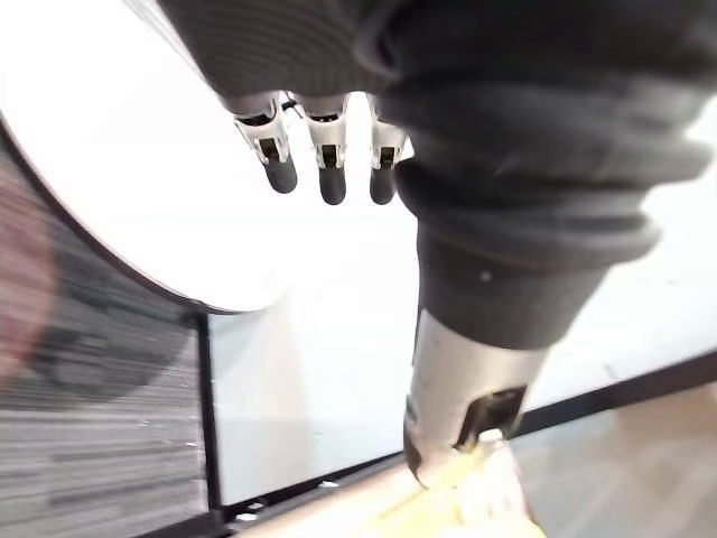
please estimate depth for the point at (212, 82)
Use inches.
Around 3.2 in
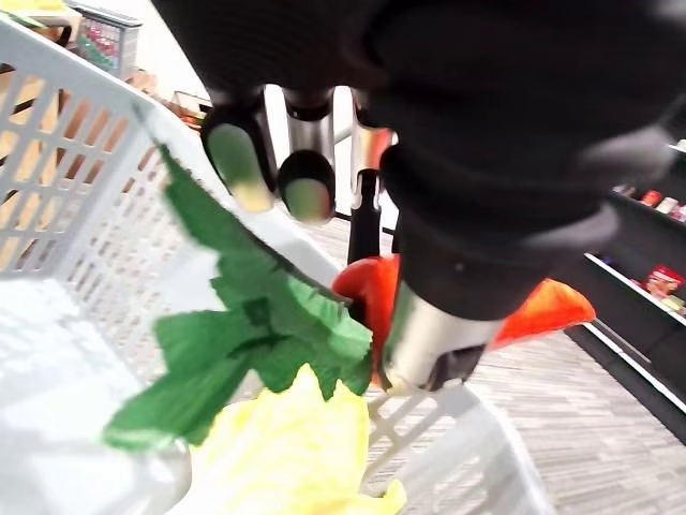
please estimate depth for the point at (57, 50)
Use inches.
Around 8.4 in
